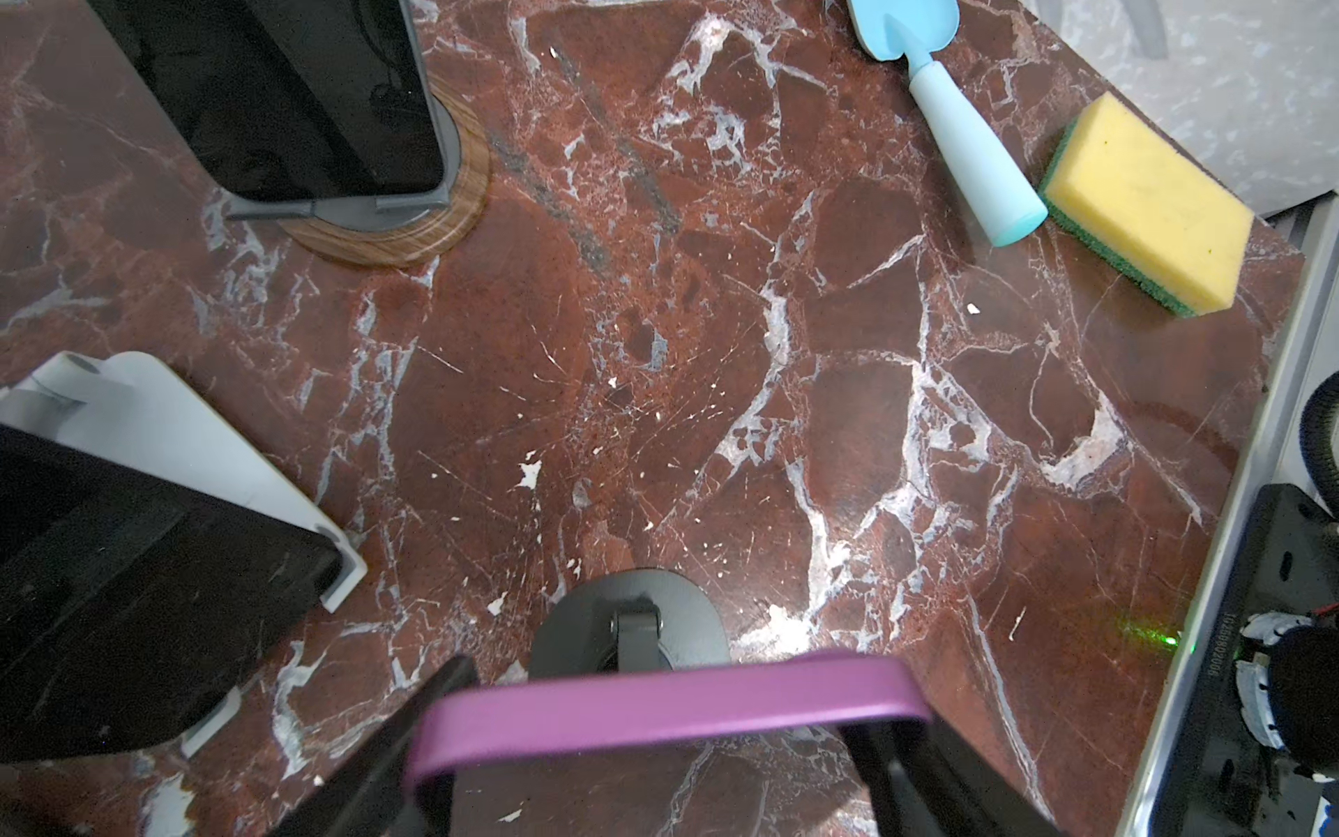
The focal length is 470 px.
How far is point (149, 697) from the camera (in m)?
0.133
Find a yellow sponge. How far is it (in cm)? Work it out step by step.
Pixel: (1127, 193)
Edge pixels: (1111, 263), (1193, 164)
Span in the image = √((1193 − 1111)² + (263 − 164)²) = 129 px
Real span ≈ 7.3 cm
Distance = focal length × real span ÷ span in the image = 470 × 7.3 ÷ 129 = 26.6 cm
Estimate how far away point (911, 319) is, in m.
0.247
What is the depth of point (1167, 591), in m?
0.246
